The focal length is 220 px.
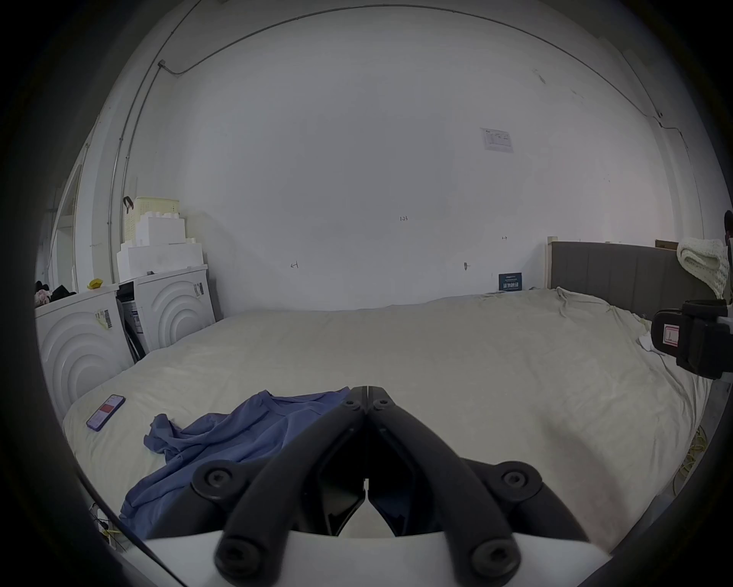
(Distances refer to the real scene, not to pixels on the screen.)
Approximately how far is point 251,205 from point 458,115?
139.7 centimetres

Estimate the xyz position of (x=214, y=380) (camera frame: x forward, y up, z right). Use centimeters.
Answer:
(46.6, -23.6, -41.7)

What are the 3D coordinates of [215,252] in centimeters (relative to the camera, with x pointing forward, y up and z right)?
(121.3, 28.6, -101.8)

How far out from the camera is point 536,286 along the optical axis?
3.679 ft

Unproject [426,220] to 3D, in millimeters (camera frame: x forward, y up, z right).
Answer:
(1106, 401, 322)

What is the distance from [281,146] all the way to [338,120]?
37.6 cm

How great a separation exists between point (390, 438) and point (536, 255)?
150.3cm

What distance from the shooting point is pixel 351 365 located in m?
0.551

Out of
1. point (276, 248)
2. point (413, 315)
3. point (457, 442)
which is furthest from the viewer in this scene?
point (276, 248)

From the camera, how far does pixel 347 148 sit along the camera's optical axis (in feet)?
3.422

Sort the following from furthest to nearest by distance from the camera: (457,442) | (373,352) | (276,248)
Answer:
1. (276,248)
2. (373,352)
3. (457,442)

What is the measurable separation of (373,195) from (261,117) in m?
0.980

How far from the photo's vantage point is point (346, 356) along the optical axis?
601mm

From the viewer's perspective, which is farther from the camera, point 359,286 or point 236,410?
point 359,286

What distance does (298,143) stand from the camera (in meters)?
1.043

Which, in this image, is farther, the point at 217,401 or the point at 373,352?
the point at 373,352

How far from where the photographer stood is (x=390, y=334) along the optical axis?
73.7 centimetres

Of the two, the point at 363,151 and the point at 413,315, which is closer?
the point at 413,315

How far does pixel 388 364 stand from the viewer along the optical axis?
54.0 cm

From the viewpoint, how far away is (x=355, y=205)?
3.649 ft

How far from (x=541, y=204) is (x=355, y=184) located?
3.909 feet

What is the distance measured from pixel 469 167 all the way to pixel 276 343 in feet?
4.328

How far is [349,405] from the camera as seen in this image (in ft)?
0.288
